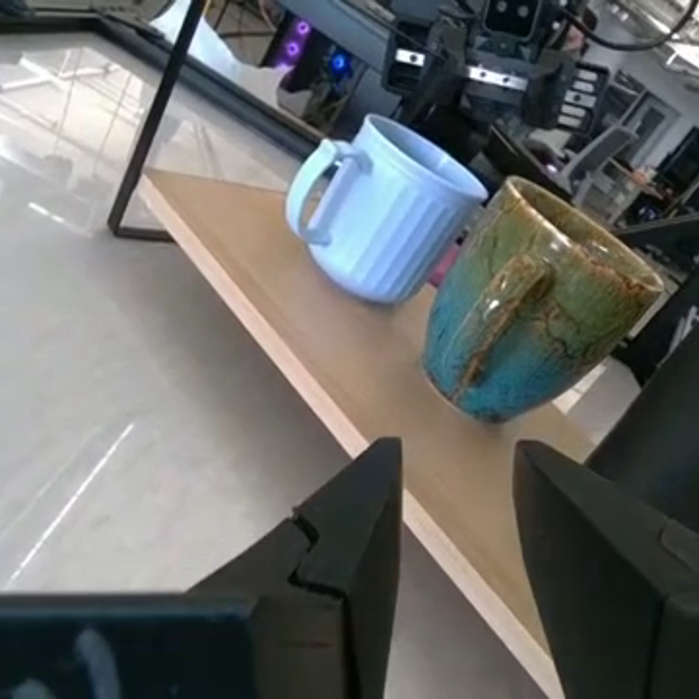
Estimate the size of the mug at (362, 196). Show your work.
True size: about 9.4 cm
Edge pixels: (310, 157), (441, 255)
Size in pixels = sqrt((441 - 310)^2 + (255 - 157)^2) = 164 px
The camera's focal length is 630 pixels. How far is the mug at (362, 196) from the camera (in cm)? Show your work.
Distance from the camera = focal length * true size / size in pixels = 630 * 9.4 / 164 = 36.1 cm
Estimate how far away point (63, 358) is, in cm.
28.9
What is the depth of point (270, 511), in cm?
28.5
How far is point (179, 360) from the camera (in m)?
0.334
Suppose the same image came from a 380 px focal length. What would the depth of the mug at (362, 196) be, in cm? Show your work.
Distance from the camera = focal length * true size / size in pixels = 380 * 9.4 / 164 = 21.8 cm
